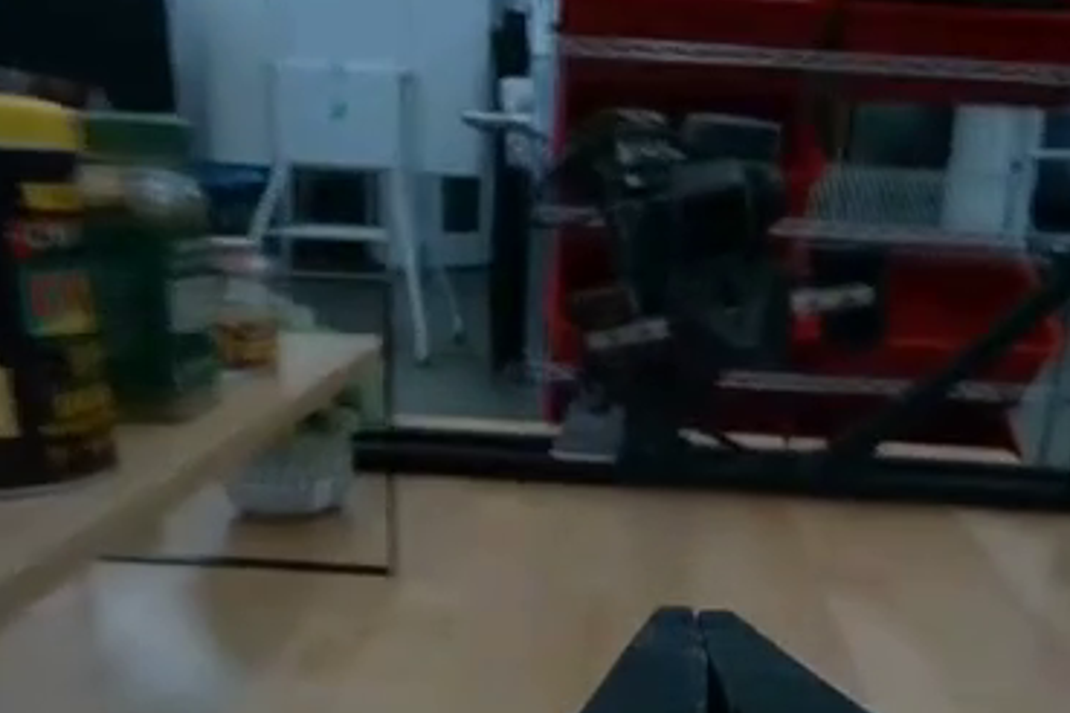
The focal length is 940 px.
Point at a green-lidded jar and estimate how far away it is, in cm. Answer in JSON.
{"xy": [143, 198], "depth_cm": 32.1}
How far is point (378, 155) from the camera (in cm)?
412.3
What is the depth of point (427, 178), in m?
4.218
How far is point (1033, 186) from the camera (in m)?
2.412
